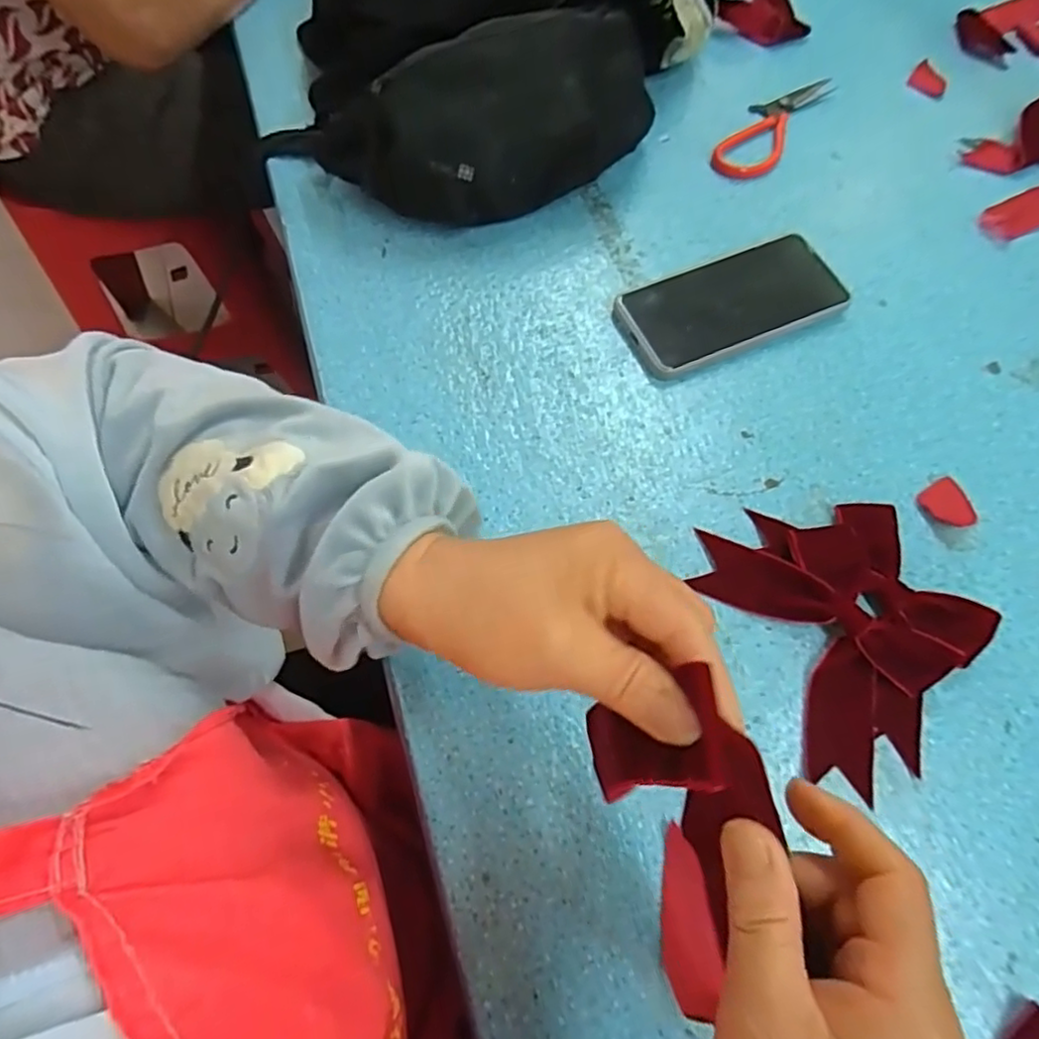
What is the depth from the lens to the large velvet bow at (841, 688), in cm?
37.8
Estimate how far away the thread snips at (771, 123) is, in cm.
56.4
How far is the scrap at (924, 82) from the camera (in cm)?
59.2
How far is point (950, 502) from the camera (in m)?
0.415
